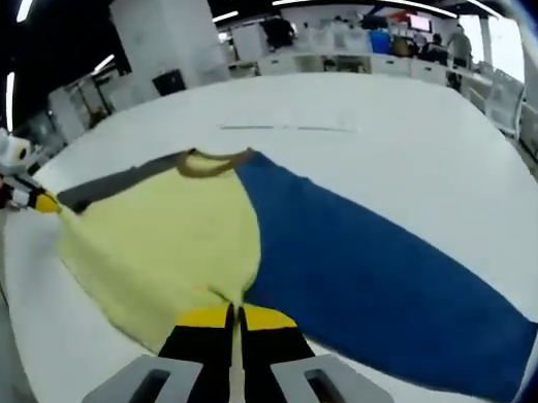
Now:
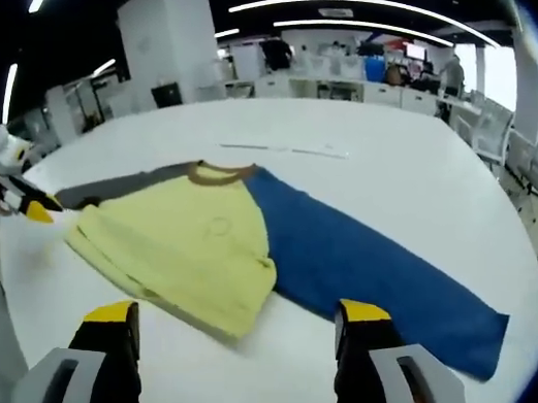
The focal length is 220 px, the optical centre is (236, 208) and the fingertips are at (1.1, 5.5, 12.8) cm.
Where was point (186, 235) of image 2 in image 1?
[169, 238]
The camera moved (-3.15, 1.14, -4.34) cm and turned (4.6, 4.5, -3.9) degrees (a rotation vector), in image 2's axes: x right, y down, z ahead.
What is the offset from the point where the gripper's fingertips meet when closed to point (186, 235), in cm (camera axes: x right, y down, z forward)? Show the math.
Match in image 1: (169, 238)
Lens distortion: small
Corrected for the turn = (169, 238) rotated by (-4.6, -4.5, 3.9) degrees = (146, 252)
Shift in x = 146 - 186 = -40 px
Pixels from centre = 146 - 236 = -90 px
Depth = (focal length × move right - pixels from centre × move ahead) / shift = (220 × (-3.15) - (-90) × (-4.34)) / (-40) = (-693 - 390.6) / (-40) = -1083.6 / (-40) = 27.1 cm
Right of the camera ≈ -6.3 cm
Down from the camera ≈ 3.4 cm
From the fingertips = (right, down, depth) - fingertips = (-6.3, 3.4, 27.1) - (1.1, 5.5, 12.8) = (-7.4, -2.1, 14.3) cm
Would the fingertips close on that exact spot? no
